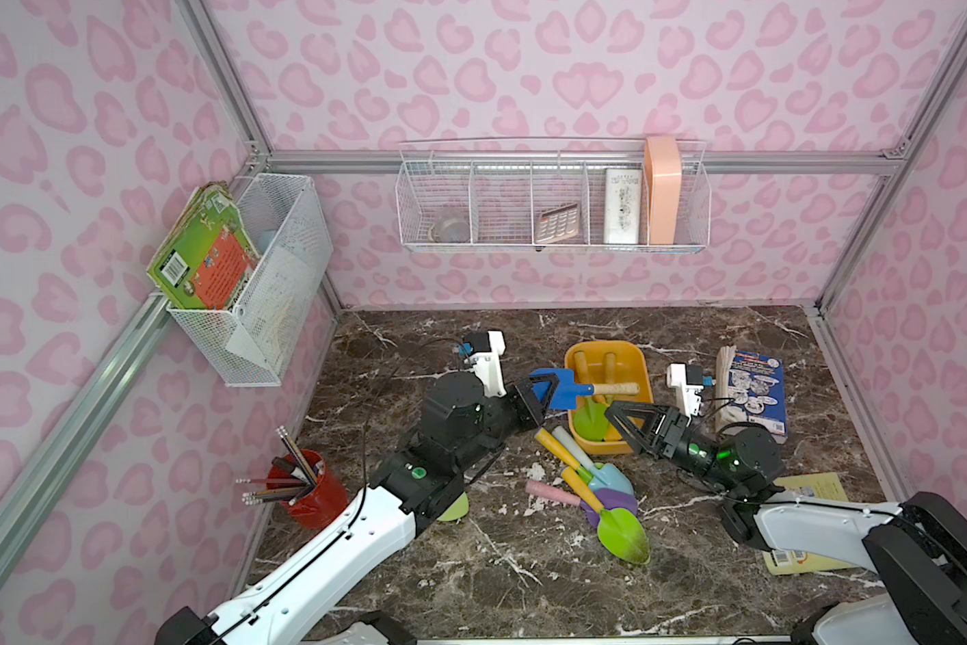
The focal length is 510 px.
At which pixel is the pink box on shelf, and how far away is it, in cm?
(663, 169), 82.8 cm
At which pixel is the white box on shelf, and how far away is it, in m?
(623, 187), 0.937 m
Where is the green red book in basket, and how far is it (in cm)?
(207, 257), 73.4 cm
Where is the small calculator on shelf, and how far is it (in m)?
(562, 222), 0.955 m
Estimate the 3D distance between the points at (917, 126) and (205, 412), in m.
1.32
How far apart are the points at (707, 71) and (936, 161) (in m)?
0.45
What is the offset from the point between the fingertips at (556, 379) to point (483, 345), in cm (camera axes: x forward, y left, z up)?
-6.2, 9.7, 4.9
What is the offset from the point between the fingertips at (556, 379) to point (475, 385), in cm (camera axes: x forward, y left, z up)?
-16.7, 9.1, 0.4
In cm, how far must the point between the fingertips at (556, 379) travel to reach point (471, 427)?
19.6
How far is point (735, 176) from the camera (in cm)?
102.0
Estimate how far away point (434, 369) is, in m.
1.12
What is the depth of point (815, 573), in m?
0.84
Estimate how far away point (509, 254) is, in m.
1.17
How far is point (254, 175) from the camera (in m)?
0.90
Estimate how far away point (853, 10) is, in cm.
80.7
